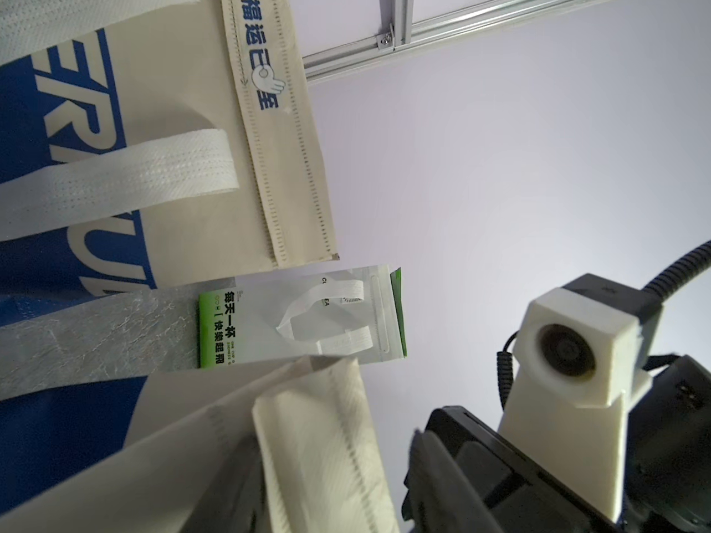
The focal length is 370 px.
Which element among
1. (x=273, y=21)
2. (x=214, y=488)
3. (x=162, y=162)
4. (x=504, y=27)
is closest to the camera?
(x=214, y=488)

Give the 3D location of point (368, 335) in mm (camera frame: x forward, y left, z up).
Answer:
(477, -15, -79)

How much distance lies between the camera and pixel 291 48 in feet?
0.594

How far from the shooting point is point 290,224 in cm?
17.9

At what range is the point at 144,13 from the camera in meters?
0.156

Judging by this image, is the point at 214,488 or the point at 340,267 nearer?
the point at 214,488

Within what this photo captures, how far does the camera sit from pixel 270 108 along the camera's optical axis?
0.585 feet

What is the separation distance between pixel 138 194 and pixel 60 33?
71 millimetres

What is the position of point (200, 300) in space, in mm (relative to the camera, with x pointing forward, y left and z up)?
(509, 217, -43)

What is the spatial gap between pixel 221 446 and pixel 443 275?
0.654 metres

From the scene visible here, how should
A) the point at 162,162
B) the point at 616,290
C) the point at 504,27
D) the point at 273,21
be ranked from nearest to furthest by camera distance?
the point at 616,290 < the point at 162,162 < the point at 273,21 < the point at 504,27

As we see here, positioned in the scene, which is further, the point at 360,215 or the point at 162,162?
the point at 360,215

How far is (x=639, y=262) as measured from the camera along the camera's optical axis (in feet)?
2.276

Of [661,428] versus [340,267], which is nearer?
[661,428]

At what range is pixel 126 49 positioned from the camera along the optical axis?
0.156 metres

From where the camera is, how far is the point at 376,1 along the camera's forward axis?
1.968 feet

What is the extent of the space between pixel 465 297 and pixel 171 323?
505 millimetres

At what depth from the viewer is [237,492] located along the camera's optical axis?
0.073m

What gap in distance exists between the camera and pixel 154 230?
161 millimetres

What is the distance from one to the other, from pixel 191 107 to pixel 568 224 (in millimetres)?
703

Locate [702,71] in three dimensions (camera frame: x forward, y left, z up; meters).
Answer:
(0.673, -0.599, 0.319)

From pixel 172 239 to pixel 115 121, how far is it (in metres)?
0.055

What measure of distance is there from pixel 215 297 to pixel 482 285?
475 mm
